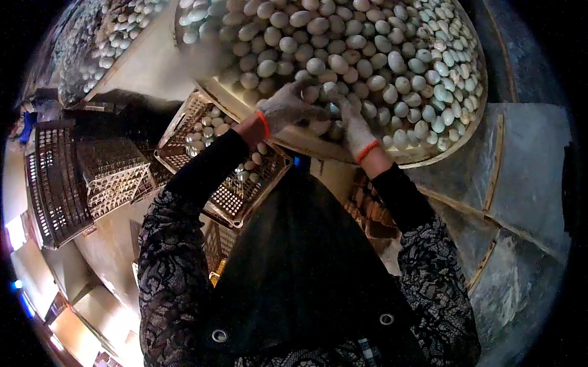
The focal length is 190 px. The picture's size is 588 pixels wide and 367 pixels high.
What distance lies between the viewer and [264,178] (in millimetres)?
779

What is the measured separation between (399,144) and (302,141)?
0.784ft

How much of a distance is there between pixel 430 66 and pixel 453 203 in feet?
1.86

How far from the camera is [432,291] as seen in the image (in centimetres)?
14.5

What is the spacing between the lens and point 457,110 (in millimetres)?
333

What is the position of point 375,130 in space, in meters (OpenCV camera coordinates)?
(0.208, -0.142, 0.408)

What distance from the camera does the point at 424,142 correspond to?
386 mm

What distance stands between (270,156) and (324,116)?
0.44 m

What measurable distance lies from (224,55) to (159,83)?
0.53m

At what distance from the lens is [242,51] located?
32.8 centimetres

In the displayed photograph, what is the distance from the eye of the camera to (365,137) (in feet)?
1.01

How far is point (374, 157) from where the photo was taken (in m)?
0.31

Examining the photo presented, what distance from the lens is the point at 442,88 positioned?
31.4 cm

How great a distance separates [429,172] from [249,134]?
0.75 metres

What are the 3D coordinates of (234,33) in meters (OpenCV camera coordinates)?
(-0.123, -0.344, 0.296)

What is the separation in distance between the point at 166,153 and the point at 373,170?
69.3 cm

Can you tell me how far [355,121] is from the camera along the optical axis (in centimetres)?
30.6

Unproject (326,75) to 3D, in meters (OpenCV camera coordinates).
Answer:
(0.079, -0.246, 0.347)
